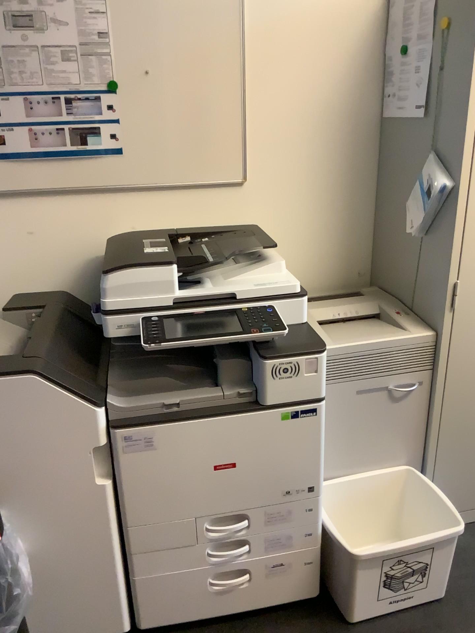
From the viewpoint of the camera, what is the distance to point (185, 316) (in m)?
1.44

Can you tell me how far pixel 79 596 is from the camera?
4.94 feet

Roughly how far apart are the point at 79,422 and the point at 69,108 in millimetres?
990

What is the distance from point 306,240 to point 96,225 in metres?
0.78

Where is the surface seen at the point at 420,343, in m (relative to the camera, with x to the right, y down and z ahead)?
(0.60, 0.11, 1.72)

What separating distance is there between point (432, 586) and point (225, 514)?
2.38 ft

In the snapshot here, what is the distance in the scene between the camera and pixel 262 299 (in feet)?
4.82

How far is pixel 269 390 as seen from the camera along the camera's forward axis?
1.39m

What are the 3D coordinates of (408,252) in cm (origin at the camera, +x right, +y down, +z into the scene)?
(60, -20, 184)

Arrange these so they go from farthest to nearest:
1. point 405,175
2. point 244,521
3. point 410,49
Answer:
point 405,175, point 410,49, point 244,521

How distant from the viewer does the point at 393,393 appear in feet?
5.77

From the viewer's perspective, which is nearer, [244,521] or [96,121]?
[244,521]

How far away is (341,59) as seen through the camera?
5.99ft

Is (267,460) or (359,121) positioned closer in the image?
(267,460)

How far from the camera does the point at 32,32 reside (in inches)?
62.0

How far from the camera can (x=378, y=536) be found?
1.89 meters

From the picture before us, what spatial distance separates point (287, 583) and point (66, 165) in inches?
59.7

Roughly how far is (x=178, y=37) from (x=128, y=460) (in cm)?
130

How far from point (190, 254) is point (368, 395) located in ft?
2.47

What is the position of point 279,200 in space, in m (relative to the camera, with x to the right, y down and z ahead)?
(0.16, -0.41, 1.95)

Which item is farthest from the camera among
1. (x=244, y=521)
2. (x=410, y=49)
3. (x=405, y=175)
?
(x=405, y=175)

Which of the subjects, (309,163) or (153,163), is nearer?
(153,163)

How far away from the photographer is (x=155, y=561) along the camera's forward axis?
151cm
